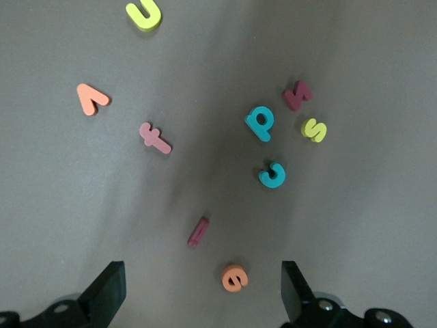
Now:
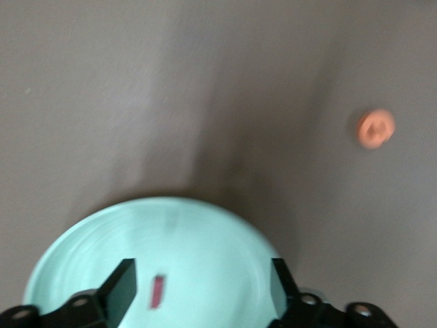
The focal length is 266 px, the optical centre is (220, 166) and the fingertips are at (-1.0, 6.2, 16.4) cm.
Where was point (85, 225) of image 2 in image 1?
out of view
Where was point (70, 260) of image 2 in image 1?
out of view
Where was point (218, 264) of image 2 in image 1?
out of view
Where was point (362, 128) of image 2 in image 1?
[224, 277]
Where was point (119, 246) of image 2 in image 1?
out of view
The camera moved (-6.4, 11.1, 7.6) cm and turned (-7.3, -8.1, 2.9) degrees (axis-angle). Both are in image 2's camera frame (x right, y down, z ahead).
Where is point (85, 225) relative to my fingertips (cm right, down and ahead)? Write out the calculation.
Same point in image 1: out of view, so can't triangulate
Depth ≈ 18.0 cm
Right of the camera ≈ -9.3 cm
Down from the camera ≈ 4.0 cm
From the fingertips = (right, down, depth) − fingertips = (-9.3, 4.0, 18.0) − (-1.0, 6.2, 16.4) = (-8.3, -2.2, 1.6) cm
Between the fingers? no
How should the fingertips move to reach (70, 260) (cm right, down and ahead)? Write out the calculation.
Same point in image 1: out of view, so can't triangulate
Depth ≈ 19.7 cm
Right of the camera ≈ -11.3 cm
Down from the camera ≈ 7.0 cm
From the fingertips = (right, down, depth) − fingertips = (-11.3, 7.0, 19.7) − (-1.0, 6.2, 16.4) = (-10.3, 0.8, 3.3) cm
Between the fingers? no
